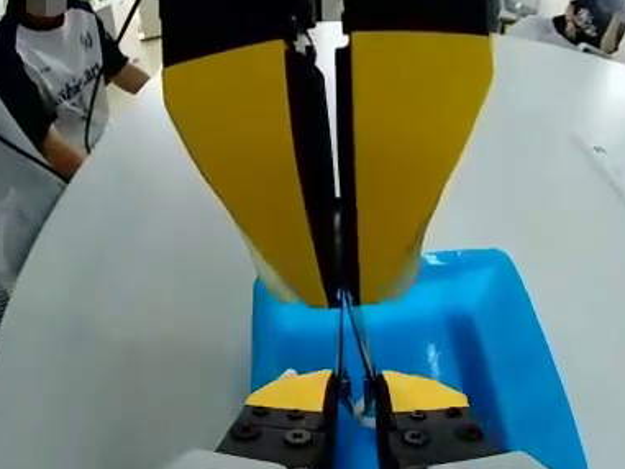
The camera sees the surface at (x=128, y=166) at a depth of 316 mm.
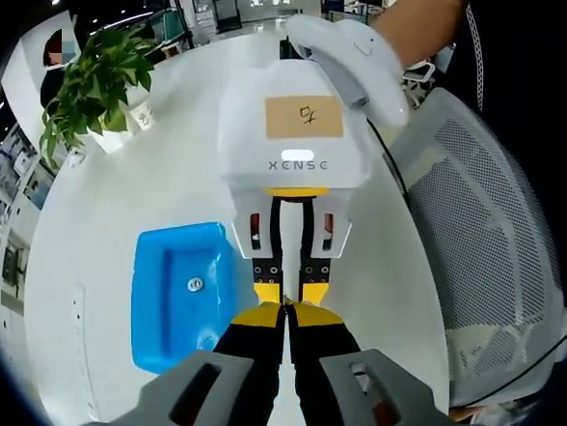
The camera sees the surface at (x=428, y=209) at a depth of 266 mm.
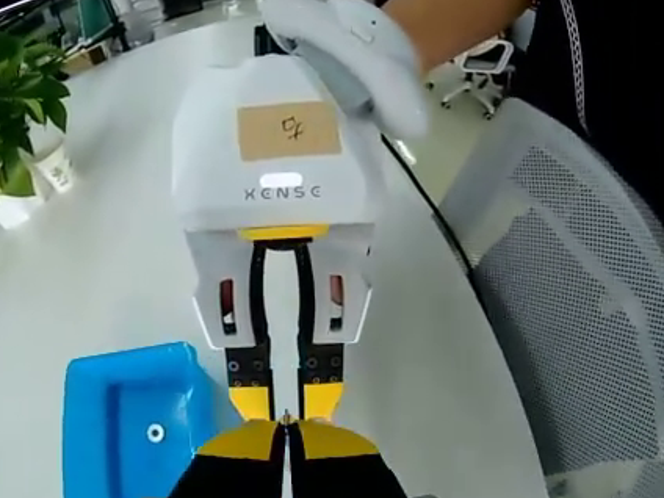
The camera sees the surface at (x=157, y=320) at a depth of 282 mm.
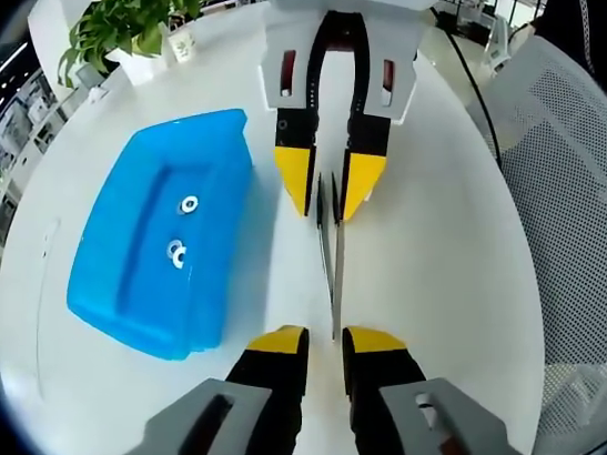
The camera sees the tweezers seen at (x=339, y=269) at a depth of 149 mm.
